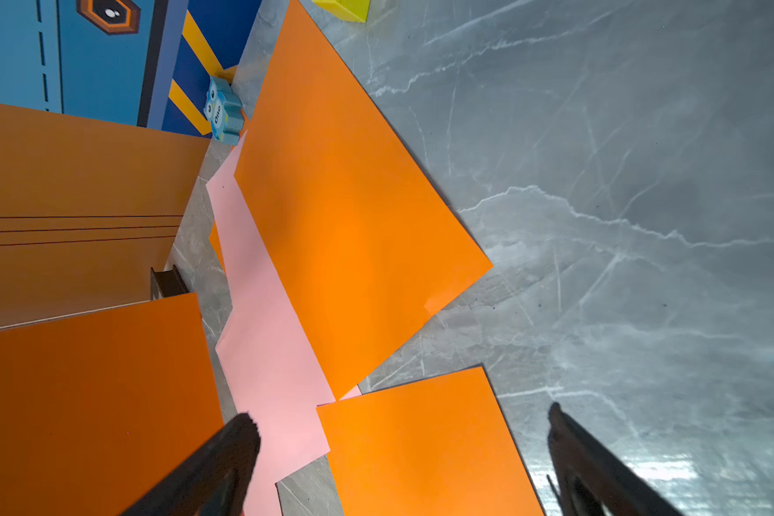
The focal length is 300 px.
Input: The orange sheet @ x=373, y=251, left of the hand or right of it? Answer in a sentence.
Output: In the photo, the orange sheet @ x=373, y=251 is found to the left of the gripper.
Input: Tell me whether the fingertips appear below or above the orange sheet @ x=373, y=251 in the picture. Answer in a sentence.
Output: In the picture, the fingertips are below the orange sheet @ x=373, y=251.
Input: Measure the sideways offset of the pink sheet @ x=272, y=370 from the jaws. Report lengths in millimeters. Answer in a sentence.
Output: To line the gripper up with the pink sheet @ x=272, y=370, it needs to move 166 mm to the left.
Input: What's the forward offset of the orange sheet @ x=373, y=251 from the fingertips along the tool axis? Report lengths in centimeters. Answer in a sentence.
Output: Looking down the gripper's axis, the fingertips are behind the orange sheet @ x=373, y=251 by 16 cm.
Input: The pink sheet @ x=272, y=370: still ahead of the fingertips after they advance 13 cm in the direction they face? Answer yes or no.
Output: yes
